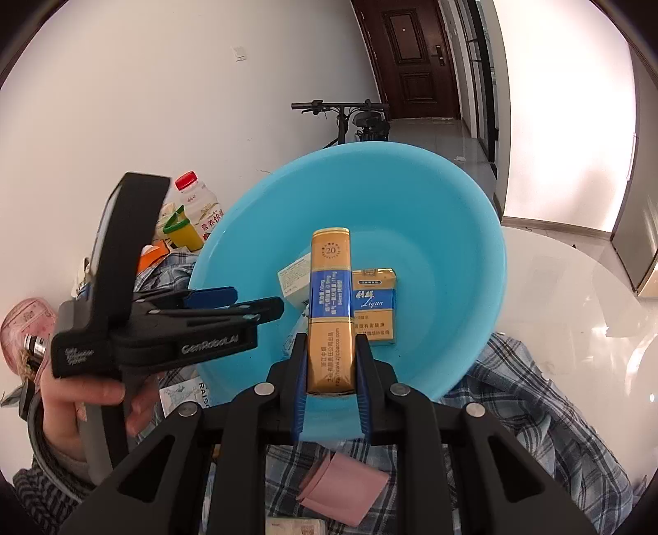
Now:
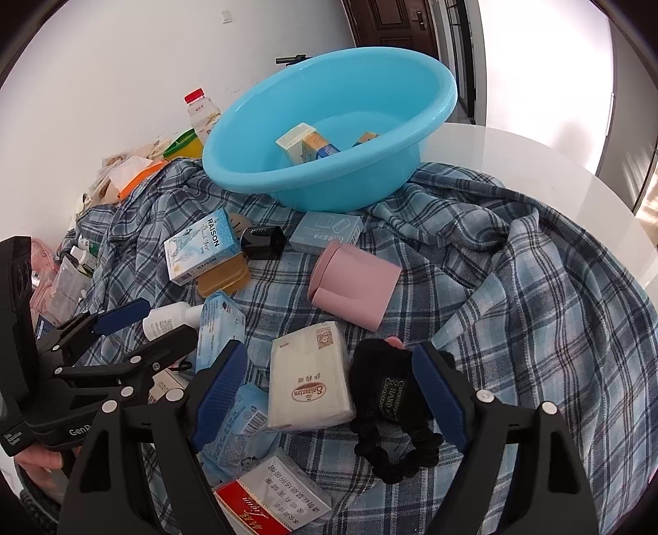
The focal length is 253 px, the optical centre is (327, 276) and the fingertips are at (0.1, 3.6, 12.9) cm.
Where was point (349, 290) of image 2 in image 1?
[334, 499]
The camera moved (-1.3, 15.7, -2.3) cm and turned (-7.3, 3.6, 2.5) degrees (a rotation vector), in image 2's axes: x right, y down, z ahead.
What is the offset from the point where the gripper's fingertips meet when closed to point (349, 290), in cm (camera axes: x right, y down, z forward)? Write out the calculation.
Match in image 1: (334, 499)
Lens distortion: too large to triangulate
Estimated depth ~ 19.7 cm
Right of the camera = (x - centre x) * depth / focal length = (349 - 327) * 19.7 / 253 = 1.7 cm
Down from the camera = (y - centre y) * depth / focal length = (290 - 276) * 19.7 / 253 = 1.1 cm
Offset = (right, down, depth) - fingertips = (1.7, 1.1, 19.7) - (0.1, 3.6, 12.9) = (1.6, -2.5, 6.8) cm
Between the fingers? no
